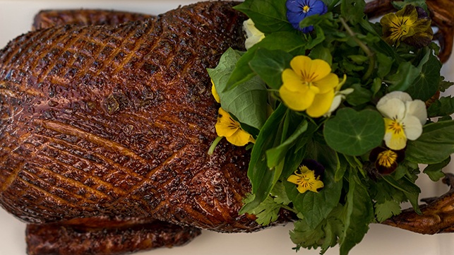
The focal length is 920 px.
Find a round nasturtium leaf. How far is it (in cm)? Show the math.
Pixel: (354, 131)
Edge pixels: (324, 134), (385, 128)
Span in the image = sqrt((385 - 324)**2 + (134 - 128)**2) = 61 px
Physical span ~ 3.9 cm
Depth = focal length * physical span / span in the image = 920 * 3.9 / 61 = 58.8 cm
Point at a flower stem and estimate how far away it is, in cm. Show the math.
Pixel: (363, 48)
Edge pixels: (342, 17), (372, 72)
Span in the image = sqrt((372 - 342)**2 + (72 - 17)**2) = 63 px
Physical span ~ 4.2 cm
Depth = focal length * physical span / span in the image = 920 * 4.2 / 63 = 61.3 cm
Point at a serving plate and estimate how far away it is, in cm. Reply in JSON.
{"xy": [210, 253], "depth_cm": 80.8}
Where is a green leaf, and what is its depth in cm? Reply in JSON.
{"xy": [355, 215], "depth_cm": 64.8}
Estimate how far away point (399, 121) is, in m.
0.599
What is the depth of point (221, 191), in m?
0.692
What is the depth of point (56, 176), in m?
0.704
